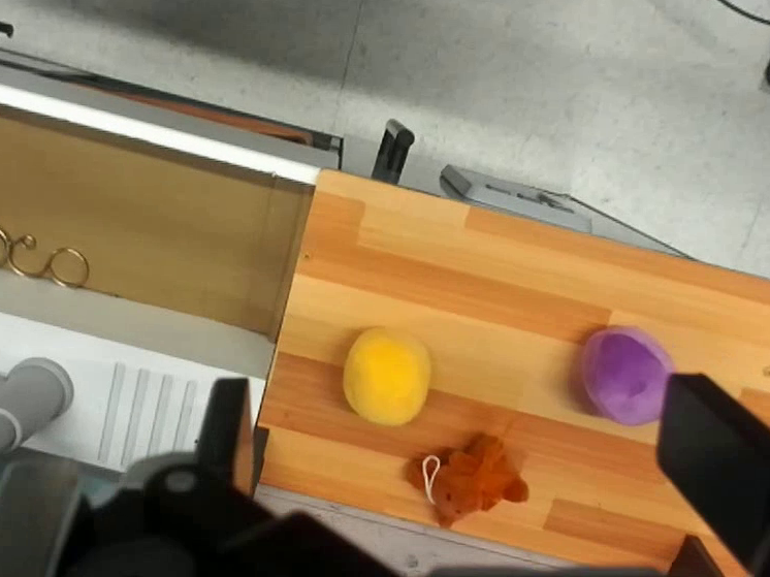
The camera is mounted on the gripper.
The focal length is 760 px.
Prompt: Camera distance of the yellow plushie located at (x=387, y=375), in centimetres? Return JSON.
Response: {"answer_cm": 51}

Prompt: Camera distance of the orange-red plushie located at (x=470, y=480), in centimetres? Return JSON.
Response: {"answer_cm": 54}

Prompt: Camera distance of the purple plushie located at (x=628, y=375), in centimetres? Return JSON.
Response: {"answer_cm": 49}

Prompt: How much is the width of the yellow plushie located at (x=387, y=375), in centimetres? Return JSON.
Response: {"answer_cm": 6}

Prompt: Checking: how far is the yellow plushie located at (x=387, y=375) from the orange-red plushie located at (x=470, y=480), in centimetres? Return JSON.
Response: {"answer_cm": 10}

